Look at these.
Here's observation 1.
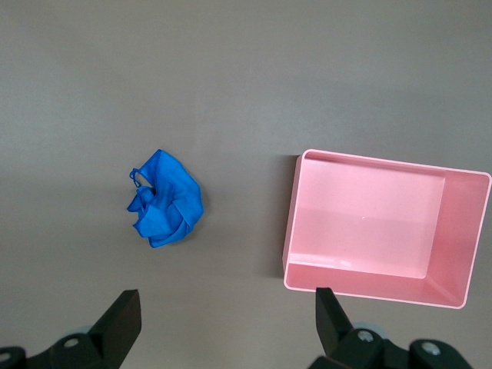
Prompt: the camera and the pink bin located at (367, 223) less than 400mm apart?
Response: no

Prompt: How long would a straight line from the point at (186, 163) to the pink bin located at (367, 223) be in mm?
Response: I get 384mm.

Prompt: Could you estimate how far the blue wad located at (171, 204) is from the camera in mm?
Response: 570mm.

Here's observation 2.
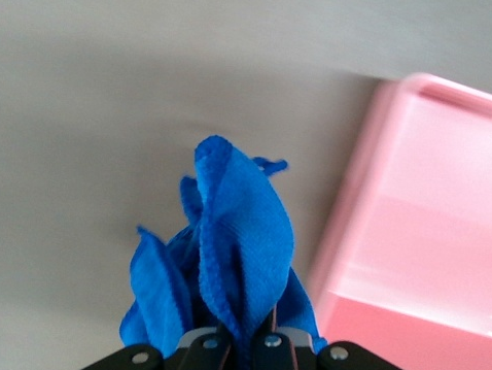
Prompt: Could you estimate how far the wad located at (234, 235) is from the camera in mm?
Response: 169mm from the camera.

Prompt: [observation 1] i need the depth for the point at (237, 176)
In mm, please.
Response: Roughly 595mm.

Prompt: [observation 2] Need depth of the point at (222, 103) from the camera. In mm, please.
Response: It's 362mm away.

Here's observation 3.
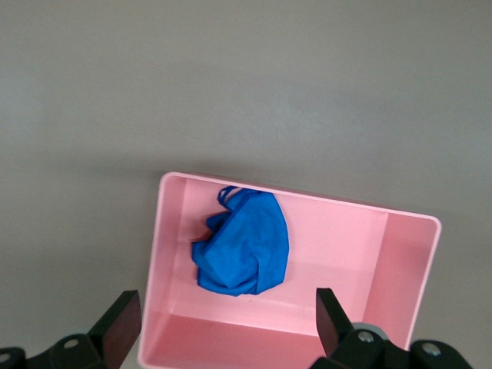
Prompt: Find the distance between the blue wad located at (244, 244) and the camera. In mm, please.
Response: The blue wad located at (244, 244) sits about 398mm away.

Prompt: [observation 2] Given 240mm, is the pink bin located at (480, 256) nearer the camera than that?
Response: no

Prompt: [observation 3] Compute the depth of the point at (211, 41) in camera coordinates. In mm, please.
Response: About 402mm from the camera.

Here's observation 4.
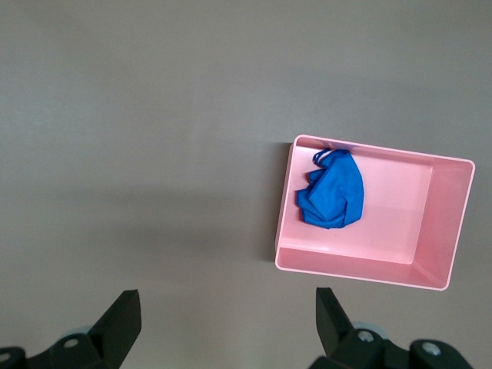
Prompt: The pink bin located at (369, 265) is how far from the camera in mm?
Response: Looks like 610mm.

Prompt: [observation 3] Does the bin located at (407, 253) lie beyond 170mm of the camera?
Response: yes

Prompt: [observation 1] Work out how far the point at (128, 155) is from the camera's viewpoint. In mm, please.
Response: It's roughly 591mm from the lens.

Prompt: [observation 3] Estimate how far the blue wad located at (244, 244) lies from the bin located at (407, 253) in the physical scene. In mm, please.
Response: Estimated: 214mm.

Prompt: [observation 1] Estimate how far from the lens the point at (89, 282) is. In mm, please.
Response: Roughly 616mm from the viewpoint.

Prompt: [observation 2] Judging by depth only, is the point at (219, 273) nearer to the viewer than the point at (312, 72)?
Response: yes

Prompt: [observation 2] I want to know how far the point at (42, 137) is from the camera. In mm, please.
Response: Somewhere near 390mm.

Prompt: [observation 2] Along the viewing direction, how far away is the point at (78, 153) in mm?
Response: About 391mm.

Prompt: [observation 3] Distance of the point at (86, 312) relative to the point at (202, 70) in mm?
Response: About 401mm, straight-line.

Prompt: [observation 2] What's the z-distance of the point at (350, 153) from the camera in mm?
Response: 362mm.

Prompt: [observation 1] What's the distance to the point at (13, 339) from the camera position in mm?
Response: About 628mm from the camera.

